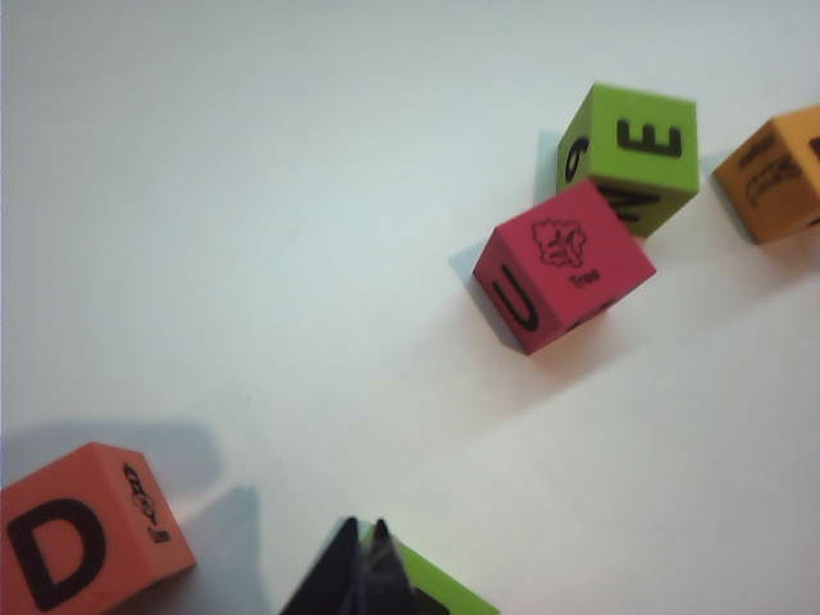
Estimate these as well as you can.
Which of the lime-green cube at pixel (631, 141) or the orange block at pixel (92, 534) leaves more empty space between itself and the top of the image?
the orange block
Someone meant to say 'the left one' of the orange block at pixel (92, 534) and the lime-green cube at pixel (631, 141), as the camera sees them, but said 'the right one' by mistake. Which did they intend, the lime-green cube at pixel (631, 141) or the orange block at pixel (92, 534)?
the orange block
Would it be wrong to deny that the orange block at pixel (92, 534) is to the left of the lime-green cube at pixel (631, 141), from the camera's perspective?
yes
